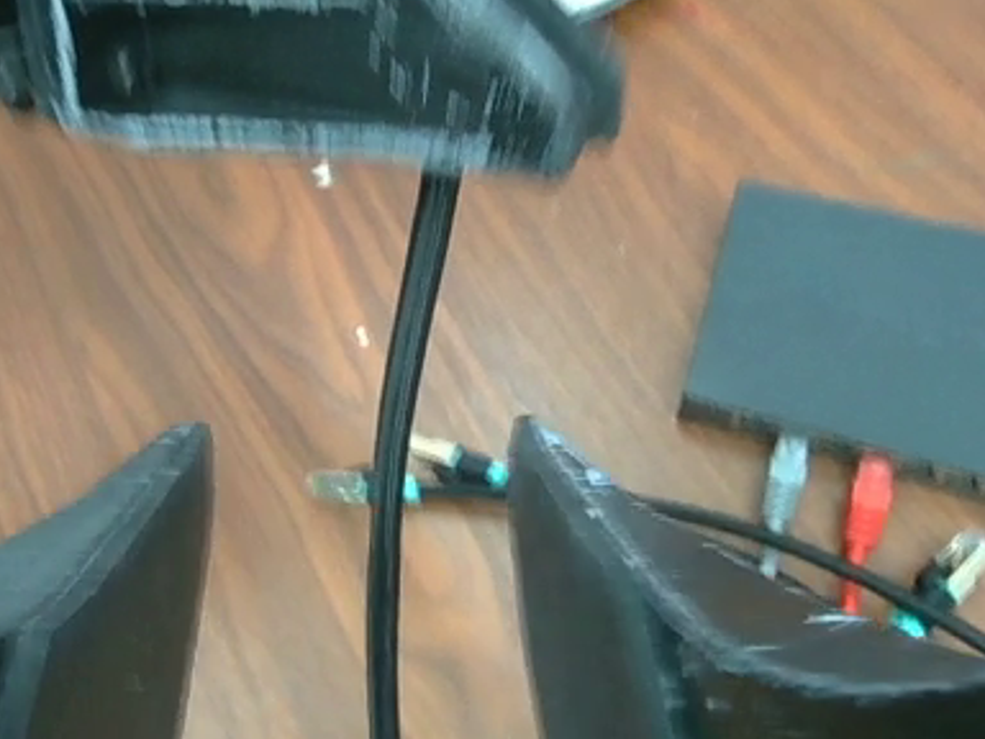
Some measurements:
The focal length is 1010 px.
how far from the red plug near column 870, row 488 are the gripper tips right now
Approximately 280 mm.

